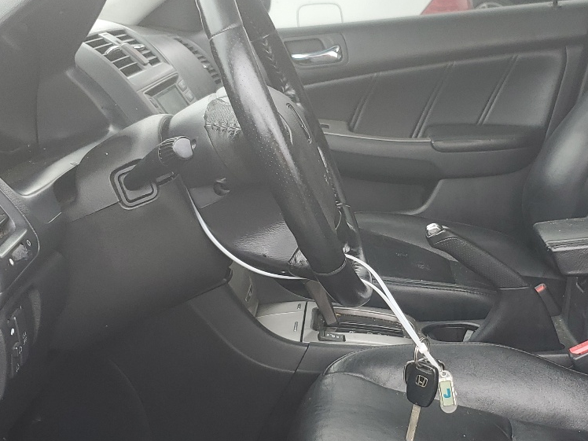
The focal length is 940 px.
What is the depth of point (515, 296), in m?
1.366
